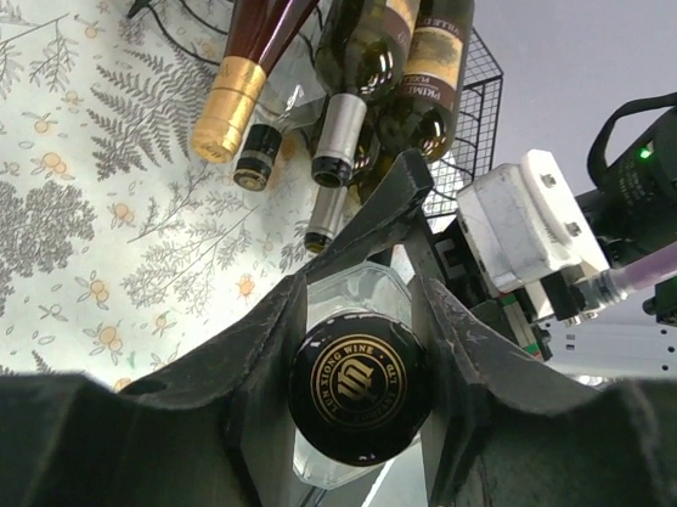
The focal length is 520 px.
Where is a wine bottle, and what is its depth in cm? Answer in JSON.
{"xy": [373, 13], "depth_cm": 41.3}
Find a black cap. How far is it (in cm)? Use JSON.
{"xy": [359, 373], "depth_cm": 10.6}
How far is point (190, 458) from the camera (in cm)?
5.4
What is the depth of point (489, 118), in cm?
66.1
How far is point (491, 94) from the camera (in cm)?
67.0
